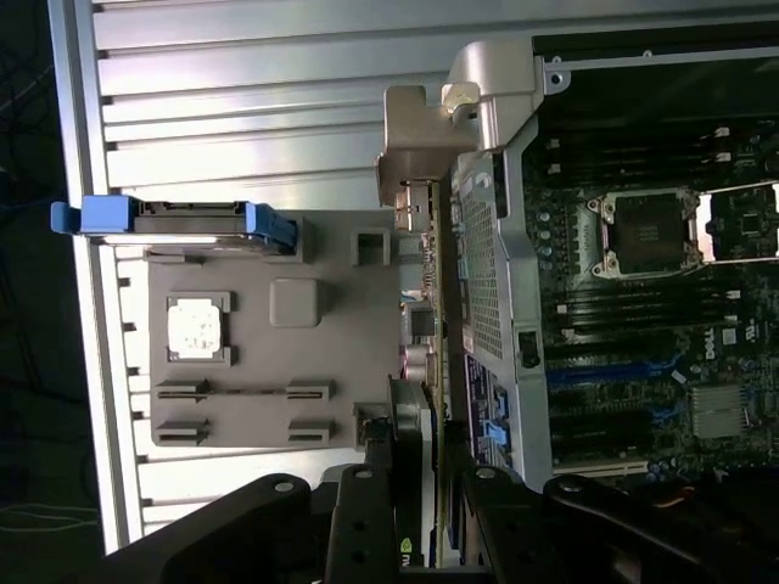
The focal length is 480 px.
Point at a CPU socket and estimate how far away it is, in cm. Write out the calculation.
Location: (648, 225)
Endpoints: (601, 237), (694, 230)
Size in the image = √((694 − 601)² + (237 − 230)²) = 93 px
Real size ≈ 8.0 cm
Depth = focal length × real size ÷ size in the image = 480 × 8.0 ÷ 93 = 41.3 cm
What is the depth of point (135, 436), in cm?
42.7
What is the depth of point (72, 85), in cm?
41.6
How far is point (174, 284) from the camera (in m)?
0.41
